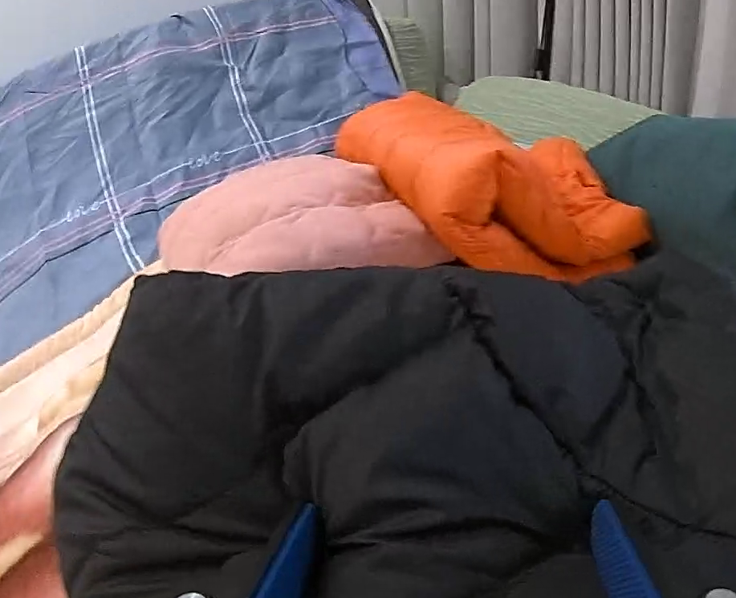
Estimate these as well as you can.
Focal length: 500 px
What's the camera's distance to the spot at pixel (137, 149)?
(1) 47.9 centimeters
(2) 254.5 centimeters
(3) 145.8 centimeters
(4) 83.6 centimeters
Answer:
4
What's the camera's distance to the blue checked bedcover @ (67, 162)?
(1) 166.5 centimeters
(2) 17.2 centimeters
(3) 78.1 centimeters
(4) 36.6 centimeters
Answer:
3
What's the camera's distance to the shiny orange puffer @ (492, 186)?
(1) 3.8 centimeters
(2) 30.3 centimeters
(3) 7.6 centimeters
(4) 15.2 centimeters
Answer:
2
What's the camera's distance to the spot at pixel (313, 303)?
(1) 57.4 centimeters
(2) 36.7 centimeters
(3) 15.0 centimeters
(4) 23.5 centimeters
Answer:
3
